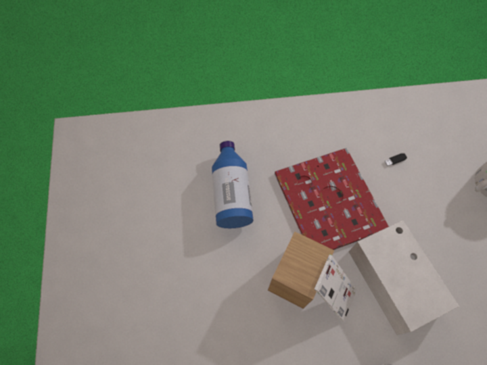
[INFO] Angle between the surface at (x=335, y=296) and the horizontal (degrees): 57°
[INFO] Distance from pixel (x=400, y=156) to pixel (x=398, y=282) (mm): 278 millimeters
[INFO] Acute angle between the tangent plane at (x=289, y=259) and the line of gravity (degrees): 90°
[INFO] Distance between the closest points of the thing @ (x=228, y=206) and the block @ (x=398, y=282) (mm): 183 millimeters
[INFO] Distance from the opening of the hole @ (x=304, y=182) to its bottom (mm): 5 millimeters
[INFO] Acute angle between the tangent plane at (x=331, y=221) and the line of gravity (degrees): 90°
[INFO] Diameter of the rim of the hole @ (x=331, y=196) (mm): 44 millimeters
